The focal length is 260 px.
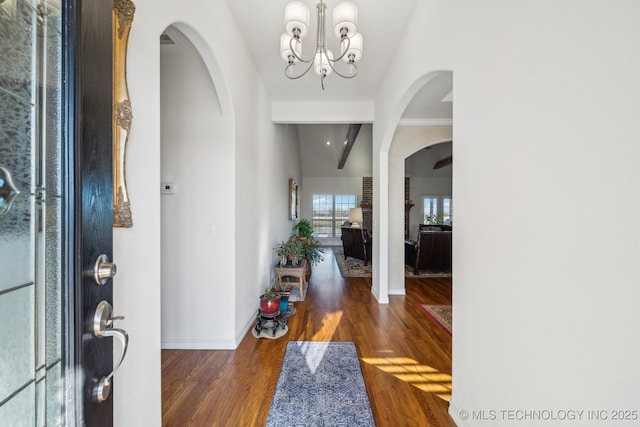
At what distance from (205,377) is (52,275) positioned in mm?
1799

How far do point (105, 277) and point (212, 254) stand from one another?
1743mm

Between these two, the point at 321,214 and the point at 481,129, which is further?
the point at 321,214

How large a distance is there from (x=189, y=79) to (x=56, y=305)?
92.2 inches

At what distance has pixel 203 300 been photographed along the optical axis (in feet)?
7.74

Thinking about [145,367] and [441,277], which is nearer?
[145,367]

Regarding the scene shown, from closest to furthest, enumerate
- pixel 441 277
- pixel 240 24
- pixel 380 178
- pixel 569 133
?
pixel 569 133 < pixel 240 24 < pixel 380 178 < pixel 441 277

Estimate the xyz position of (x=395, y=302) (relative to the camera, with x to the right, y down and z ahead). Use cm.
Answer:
(104, 123, 363)

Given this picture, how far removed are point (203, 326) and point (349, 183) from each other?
312 inches

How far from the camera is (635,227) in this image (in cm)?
70

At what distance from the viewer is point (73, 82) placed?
1.96 feet

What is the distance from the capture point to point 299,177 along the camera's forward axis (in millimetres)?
8648

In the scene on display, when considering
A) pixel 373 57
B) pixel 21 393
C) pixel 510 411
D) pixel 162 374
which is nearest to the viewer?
pixel 21 393

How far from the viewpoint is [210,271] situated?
2.35 m

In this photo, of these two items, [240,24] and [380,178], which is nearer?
[240,24]

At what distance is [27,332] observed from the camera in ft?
1.80

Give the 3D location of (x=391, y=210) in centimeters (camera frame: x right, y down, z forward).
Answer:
(110, -5, 405)

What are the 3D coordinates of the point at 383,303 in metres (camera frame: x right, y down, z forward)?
(0.86, 1.22, 3.56)

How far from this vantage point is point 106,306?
0.67 metres

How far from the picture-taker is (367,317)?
309 centimetres

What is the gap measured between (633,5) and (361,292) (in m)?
3.82

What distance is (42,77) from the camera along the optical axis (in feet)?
1.88

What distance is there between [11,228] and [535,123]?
156cm
